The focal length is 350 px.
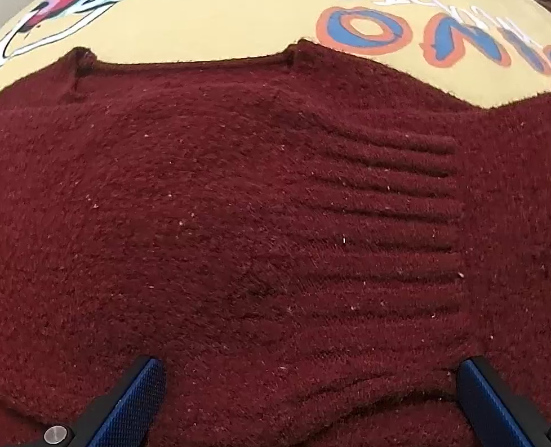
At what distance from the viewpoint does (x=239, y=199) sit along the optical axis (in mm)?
125

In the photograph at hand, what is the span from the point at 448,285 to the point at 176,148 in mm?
118

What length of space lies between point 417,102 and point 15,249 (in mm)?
209

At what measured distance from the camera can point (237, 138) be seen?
0.140 metres

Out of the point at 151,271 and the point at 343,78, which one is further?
the point at 343,78

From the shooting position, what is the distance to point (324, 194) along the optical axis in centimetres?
12.5

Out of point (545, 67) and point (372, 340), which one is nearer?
point (372, 340)

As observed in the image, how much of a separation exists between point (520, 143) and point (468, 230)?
5.5 centimetres

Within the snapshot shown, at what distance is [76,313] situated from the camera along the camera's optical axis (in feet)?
0.369

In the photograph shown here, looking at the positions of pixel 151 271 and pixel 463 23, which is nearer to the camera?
pixel 151 271

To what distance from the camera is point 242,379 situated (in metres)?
0.098

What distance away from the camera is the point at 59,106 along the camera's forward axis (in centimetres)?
17.7

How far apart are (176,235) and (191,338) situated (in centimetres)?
3.6

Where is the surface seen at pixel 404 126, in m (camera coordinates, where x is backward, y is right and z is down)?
(-0.147, 0.057, -0.045)

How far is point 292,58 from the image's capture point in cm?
19.5

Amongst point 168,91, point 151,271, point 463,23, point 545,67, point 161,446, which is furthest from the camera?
point 463,23

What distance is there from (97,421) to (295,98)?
14.0 centimetres

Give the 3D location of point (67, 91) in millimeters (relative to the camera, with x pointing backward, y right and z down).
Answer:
(-199, -146, -94)

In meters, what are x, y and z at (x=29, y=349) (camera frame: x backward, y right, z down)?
(-0.108, -0.102, 0.047)

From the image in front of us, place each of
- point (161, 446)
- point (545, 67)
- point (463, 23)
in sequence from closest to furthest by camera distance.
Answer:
point (161, 446) → point (545, 67) → point (463, 23)

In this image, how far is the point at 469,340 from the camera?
0.097 m

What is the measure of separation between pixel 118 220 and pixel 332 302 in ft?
0.281

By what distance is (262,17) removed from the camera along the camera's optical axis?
0.268 metres
